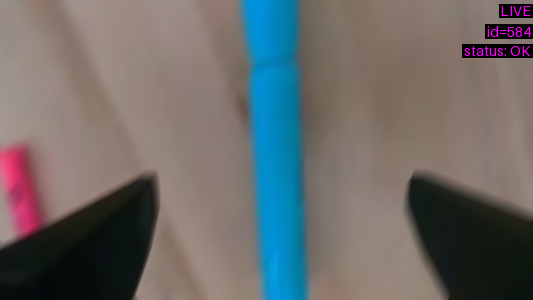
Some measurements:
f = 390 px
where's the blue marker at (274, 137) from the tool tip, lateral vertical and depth 0 cm left, 1 cm up and 3 cm forward
